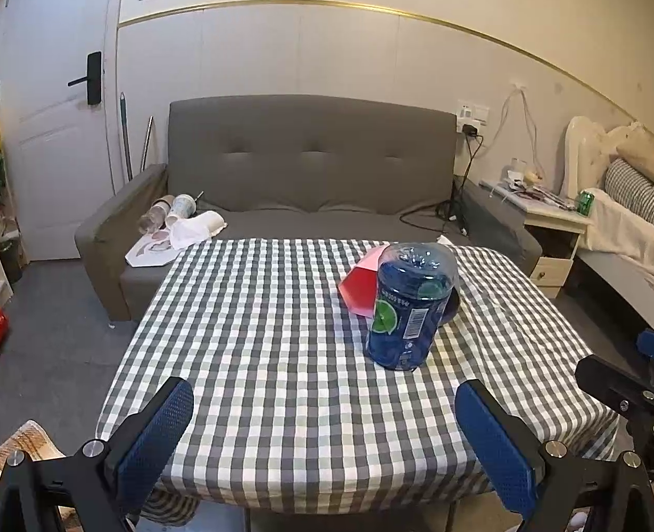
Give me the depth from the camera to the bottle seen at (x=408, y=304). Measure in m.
Its depth is about 0.26 metres.
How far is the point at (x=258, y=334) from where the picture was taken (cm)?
I'd say 33 centimetres.
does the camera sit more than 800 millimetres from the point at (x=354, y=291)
no
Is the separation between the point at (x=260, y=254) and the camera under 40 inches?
yes
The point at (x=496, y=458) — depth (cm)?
It's roughly 7 centimetres from the lens.
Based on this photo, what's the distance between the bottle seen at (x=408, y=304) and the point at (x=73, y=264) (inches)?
Around 71 inches.
